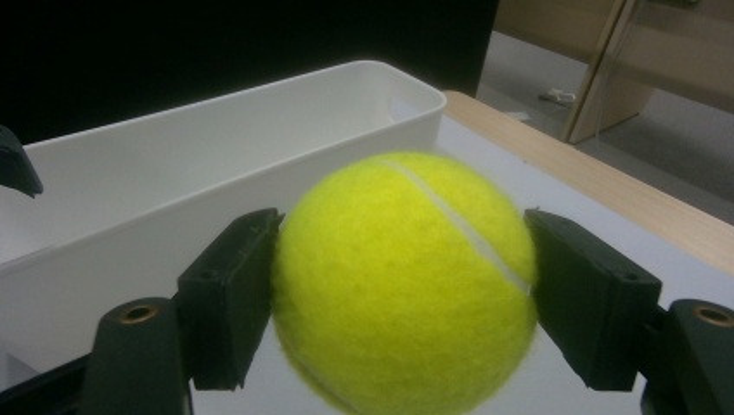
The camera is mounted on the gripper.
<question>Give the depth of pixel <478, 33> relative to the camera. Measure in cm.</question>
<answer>The camera is 126.0 centimetres from pixel <478, 33>.</answer>
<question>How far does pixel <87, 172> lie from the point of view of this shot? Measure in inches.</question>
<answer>Roughly 8.9 inches.</answer>
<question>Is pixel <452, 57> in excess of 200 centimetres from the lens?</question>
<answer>no</answer>
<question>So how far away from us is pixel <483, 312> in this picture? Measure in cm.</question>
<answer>It's roughly 6.5 centimetres from the lens.</answer>
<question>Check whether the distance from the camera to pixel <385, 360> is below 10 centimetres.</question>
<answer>yes</answer>
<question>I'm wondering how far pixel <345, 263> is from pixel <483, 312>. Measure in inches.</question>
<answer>Looks like 1.0 inches.</answer>
